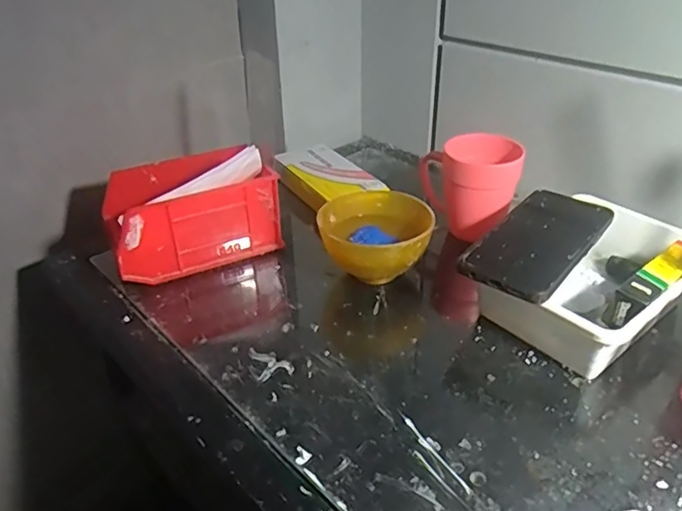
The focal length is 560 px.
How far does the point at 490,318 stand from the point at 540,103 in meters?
0.30

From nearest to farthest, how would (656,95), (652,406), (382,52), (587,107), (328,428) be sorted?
(328,428), (652,406), (656,95), (587,107), (382,52)

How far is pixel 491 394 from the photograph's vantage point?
43.5 cm

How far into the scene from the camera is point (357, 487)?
0.37m

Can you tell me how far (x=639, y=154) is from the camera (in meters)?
0.60

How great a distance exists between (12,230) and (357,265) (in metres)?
0.43

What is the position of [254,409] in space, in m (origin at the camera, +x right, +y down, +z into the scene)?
(-0.066, 0.116, 0.427)

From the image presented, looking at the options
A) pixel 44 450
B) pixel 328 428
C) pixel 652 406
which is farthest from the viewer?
pixel 44 450

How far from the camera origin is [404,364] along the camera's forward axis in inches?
18.33

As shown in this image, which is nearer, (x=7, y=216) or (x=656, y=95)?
(x=656, y=95)

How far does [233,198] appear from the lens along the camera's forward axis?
0.55m

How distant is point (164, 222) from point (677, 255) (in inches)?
17.67

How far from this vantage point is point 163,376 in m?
0.46

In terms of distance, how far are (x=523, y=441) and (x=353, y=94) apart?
0.56 meters

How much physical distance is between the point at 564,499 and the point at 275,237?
1.176ft

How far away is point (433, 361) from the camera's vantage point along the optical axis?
0.47 meters

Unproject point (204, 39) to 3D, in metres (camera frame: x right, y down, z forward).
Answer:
(-0.175, -0.277, 0.723)

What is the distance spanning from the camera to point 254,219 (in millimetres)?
573

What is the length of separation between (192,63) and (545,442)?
59.5 centimetres

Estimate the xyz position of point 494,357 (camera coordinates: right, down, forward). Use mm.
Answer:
(127, 84, 469)

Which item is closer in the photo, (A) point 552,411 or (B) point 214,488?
(A) point 552,411

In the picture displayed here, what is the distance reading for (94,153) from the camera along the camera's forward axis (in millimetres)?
669

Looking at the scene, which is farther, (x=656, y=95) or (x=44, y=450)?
(x=44, y=450)
